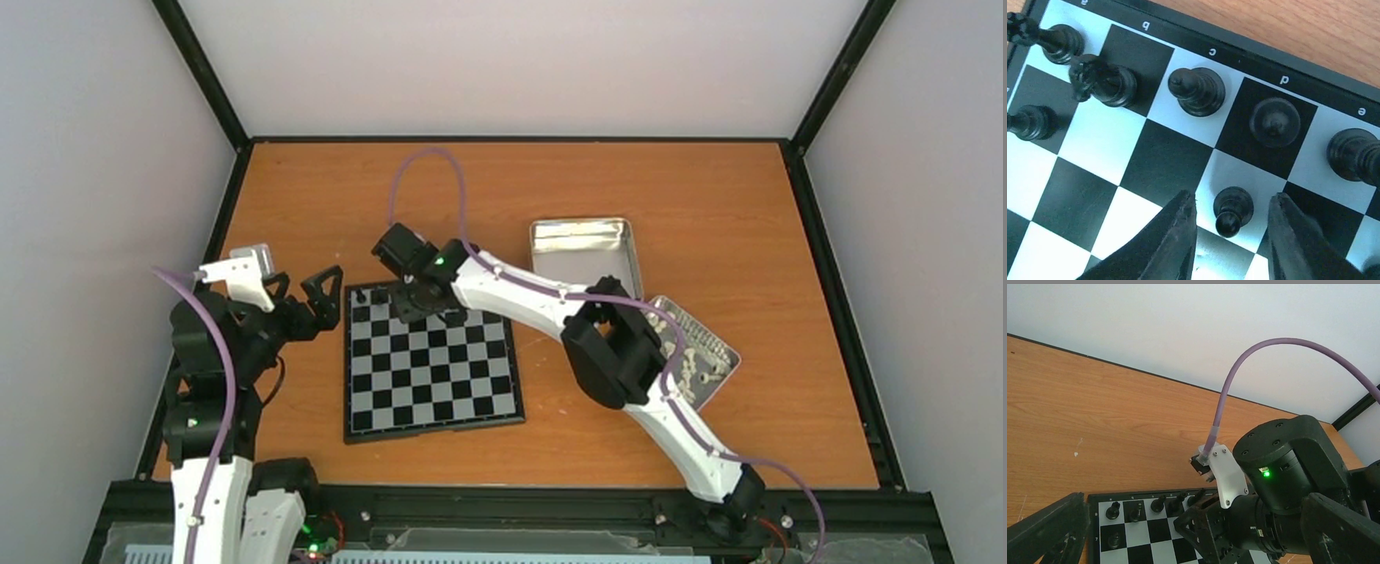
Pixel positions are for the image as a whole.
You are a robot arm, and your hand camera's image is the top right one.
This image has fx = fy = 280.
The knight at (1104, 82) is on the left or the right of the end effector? left
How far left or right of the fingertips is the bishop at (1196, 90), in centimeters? 1.2 cm to the left
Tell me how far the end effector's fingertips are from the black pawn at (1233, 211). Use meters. 0.006 m
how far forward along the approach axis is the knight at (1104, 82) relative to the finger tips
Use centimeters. 2.3 cm
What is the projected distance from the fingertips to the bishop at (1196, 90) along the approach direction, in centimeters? 1.0 cm
